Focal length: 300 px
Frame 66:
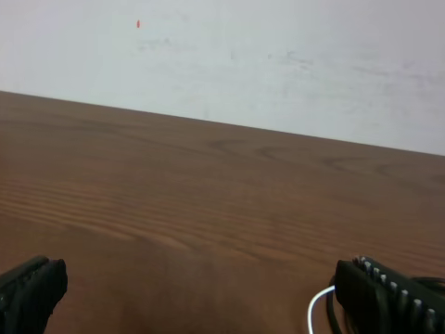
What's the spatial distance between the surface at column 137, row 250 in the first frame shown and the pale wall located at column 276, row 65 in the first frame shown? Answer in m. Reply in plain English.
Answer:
About 0.416m, straight-line.
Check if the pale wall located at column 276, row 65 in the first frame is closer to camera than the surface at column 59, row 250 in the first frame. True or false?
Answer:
False
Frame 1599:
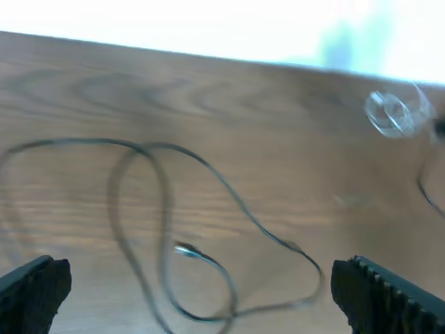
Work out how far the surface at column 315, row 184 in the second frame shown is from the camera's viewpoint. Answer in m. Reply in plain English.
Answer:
That's 0.582m.
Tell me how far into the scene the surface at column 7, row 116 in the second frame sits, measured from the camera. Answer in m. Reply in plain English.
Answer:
It's about 0.414m away.
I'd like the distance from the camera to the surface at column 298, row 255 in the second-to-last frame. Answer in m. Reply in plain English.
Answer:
The surface at column 298, row 255 in the second-to-last frame sits about 0.338m away.
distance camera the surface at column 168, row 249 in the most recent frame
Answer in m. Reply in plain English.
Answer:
Roughly 0.437m.
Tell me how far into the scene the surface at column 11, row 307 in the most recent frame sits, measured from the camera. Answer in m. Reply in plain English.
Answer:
It's 0.070m away.
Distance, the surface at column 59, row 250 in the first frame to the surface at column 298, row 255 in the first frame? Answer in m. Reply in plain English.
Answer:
Straight line: 0.252m.
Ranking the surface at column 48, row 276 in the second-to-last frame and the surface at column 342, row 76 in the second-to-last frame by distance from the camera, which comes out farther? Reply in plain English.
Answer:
The more distant is the surface at column 342, row 76 in the second-to-last frame.
